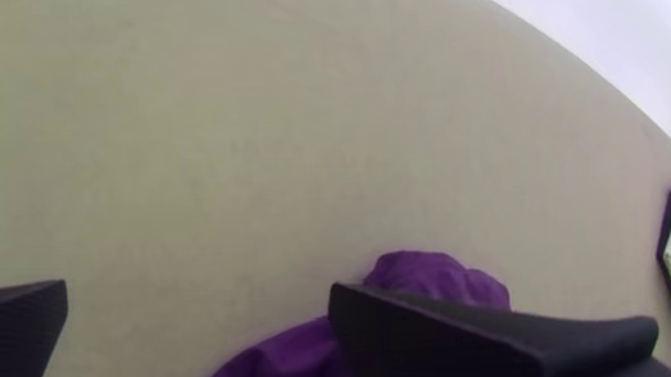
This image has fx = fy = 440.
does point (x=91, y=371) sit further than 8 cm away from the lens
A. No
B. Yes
B. Yes
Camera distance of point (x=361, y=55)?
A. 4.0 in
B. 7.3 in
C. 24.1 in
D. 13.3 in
D. 13.3 in
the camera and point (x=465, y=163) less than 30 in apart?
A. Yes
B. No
A. Yes
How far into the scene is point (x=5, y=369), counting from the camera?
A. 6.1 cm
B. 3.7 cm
A. 6.1 cm
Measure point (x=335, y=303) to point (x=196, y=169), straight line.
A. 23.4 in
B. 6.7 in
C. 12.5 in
B. 6.7 in
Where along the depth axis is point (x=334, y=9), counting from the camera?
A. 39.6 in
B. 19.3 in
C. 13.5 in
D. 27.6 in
C. 13.5 in
